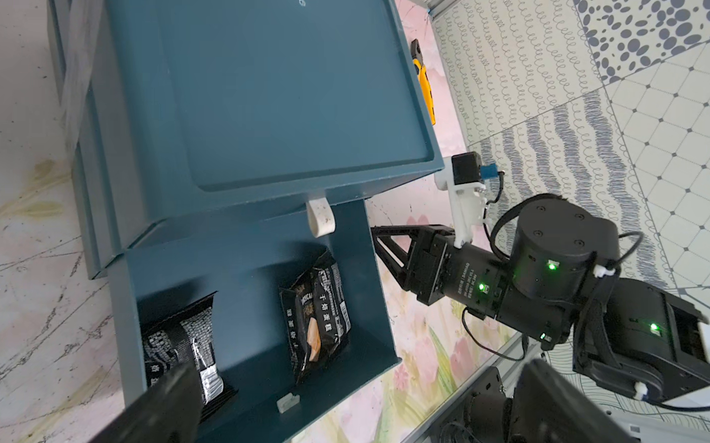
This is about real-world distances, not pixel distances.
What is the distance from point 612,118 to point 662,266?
0.853ft

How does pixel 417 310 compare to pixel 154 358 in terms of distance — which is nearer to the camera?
pixel 154 358

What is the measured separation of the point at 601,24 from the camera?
592mm

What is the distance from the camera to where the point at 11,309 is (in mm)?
248

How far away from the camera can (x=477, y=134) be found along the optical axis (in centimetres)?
79.9

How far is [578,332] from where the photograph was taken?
0.938 feet

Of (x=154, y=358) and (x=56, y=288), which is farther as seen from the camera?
(x=56, y=288)

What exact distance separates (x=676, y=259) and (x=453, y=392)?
1.438ft

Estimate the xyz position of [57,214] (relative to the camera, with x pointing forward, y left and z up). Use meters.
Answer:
(0.272, 0.235, 0.006)

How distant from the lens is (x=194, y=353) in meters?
0.232

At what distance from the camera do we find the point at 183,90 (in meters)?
0.129

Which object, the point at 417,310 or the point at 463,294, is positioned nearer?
the point at 463,294

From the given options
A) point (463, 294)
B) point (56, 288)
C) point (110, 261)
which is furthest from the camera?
point (463, 294)

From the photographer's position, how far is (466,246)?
344 mm

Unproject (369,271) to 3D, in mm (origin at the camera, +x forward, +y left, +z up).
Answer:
(314, -14, -41)

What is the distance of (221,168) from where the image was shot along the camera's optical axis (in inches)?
5.27

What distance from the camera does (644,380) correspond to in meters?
0.269

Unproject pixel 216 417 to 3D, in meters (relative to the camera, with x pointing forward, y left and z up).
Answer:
(0.269, 0.103, -0.136)

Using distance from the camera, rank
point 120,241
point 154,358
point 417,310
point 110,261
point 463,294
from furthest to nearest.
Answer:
point 417,310 > point 463,294 > point 154,358 > point 110,261 > point 120,241

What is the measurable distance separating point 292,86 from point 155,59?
6.2 centimetres

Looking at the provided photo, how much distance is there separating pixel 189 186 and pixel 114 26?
0.205 feet

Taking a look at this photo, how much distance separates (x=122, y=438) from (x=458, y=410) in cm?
53.8

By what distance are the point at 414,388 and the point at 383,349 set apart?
221 millimetres
